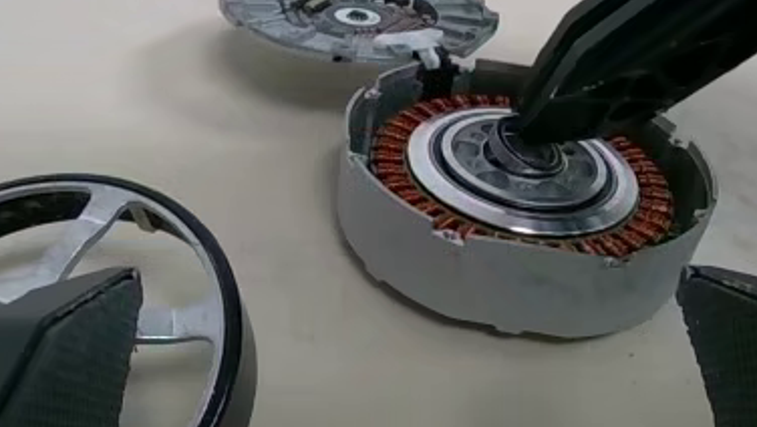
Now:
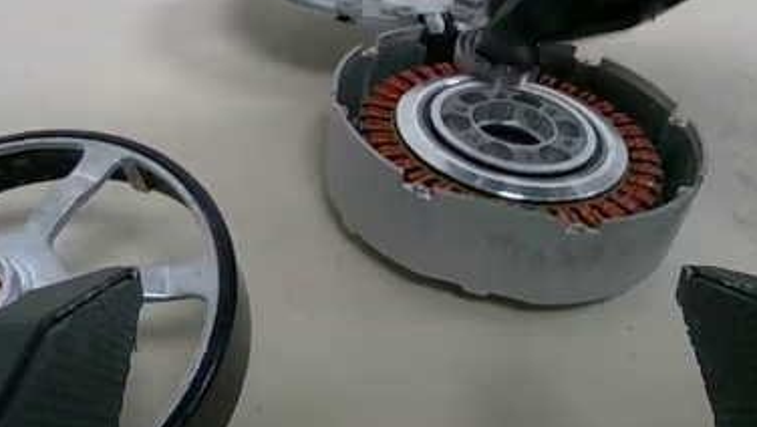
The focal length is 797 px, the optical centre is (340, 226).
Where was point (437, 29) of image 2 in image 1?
[433, 64]
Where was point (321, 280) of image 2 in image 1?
[347, 328]
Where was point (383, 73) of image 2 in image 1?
[386, 113]
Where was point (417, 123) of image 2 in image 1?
[431, 164]
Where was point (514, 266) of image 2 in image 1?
[543, 305]
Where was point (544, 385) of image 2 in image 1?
[583, 423]
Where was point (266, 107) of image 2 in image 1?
[266, 148]
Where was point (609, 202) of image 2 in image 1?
[626, 233]
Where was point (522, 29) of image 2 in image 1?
moved
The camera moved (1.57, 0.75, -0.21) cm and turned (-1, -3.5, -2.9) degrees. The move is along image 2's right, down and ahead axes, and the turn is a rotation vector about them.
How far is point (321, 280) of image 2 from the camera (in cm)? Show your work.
In image 1: (347, 328)
Lens distortion: small
Corrected for the turn = (347, 328) rotated by (1, 3.5, 2.9) degrees = (391, 316)
Parallax in x = 391 - 321 = 70 px
Pixels from centre = 391 - 340 = 51 px
Depth = (focal length * move right - pixels from centre * move ahead) / parallax = (797 * 1.57 - 51 * (-0.21)) / 70 = (1251.29 - (-10.71)) / 70 = 1262 / 70 = 18.0 cm
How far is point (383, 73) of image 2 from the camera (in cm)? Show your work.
In image 1: (386, 113)
Lens distortion: small
Corrected for the turn = (386, 113) rotated by (1, 3.5, 2.9) degrees = (441, 102)
Parallax in x = 441 - 383 = 58 px
Pixels from centre = 441 - 340 = 101 px
Depth = (focal length * move right - pixels from centre * move ahead) / parallax = (797 * 1.57 - 101 * (-0.21)) / 58 = (1251.29 - (-21.21)) / 58 = 1272.5 / 58 = 21.9 cm
